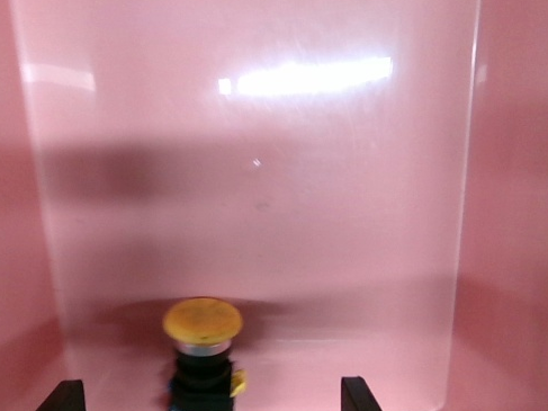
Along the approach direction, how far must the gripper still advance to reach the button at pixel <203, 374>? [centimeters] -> about 5.1 cm
